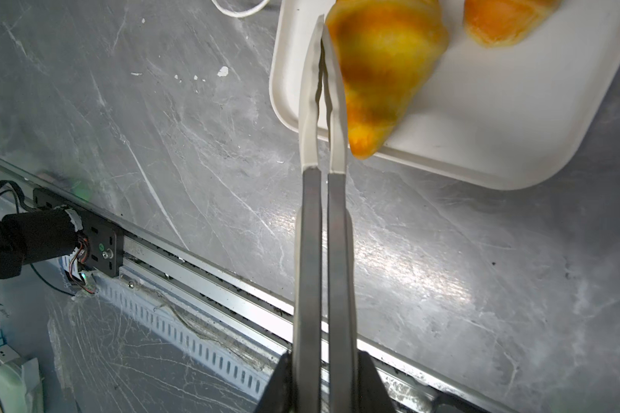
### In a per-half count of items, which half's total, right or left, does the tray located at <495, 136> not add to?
left

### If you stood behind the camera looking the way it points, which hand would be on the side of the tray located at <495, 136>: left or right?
right

